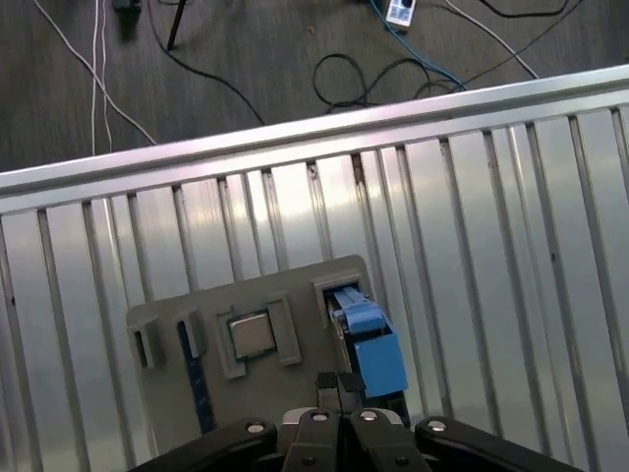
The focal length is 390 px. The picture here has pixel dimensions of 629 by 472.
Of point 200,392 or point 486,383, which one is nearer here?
point 200,392

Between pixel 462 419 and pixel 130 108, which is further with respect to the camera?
pixel 130 108

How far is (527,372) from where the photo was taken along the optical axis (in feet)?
1.13

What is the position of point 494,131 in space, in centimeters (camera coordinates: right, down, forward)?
(16.3, -9.8, 34.7)

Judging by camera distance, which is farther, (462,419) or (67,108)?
(67,108)

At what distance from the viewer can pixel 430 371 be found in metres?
0.34

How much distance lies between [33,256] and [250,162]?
0.21 meters

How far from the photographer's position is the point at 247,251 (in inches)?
13.41

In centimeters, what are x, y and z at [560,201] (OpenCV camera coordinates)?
(22.4, -3.5, 34.8)

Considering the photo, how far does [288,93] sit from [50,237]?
96.9 cm

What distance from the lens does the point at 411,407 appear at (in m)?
0.34

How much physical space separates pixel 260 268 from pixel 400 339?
13.7cm

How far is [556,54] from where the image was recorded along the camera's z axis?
1.22 m

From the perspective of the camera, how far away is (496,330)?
34.4 cm

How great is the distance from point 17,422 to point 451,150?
448mm

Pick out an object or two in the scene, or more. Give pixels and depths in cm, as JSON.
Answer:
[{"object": "floor", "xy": [344, 69], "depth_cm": 119.1}, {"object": "small square chip", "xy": [251, 336], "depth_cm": 32.0}]

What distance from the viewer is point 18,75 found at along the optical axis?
1.18 m

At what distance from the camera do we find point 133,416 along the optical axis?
335 mm
